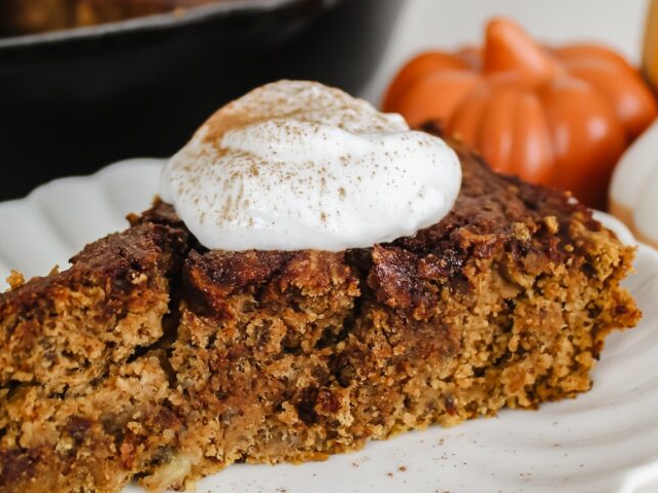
From the camera, how far is point (434, 24)? Answer in a sentence.
=> That's 596 mm.
From the camera, how far is point (463, 13)? Answer in a sentence.
=> That's 605 mm.
From the camera, how far is the pumpkin stem? Answer in a sentence.
=> That's 445 mm.
